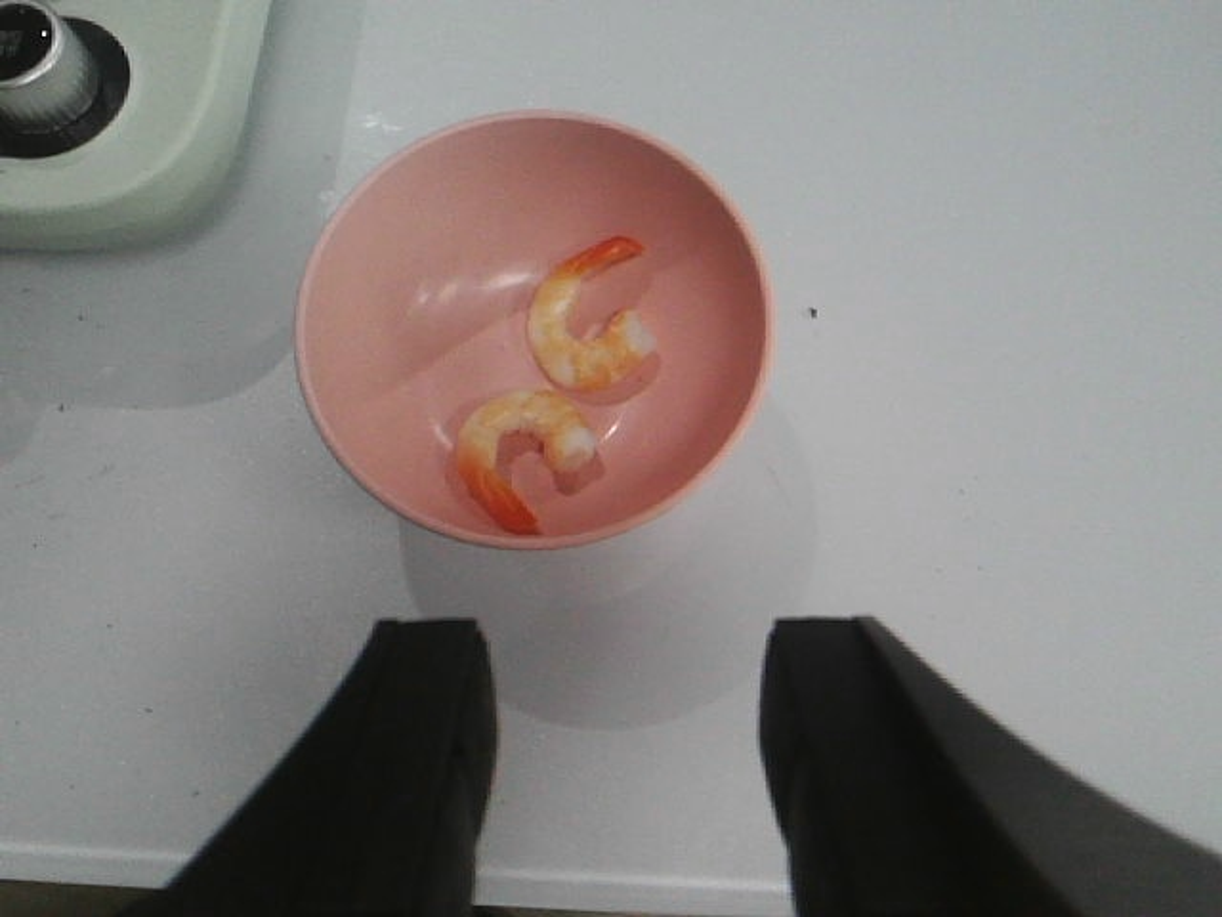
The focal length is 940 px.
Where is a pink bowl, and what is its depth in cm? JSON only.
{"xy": [426, 268], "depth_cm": 30.5}
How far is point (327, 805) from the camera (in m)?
0.091
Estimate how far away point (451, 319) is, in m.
0.316
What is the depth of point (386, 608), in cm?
30.0
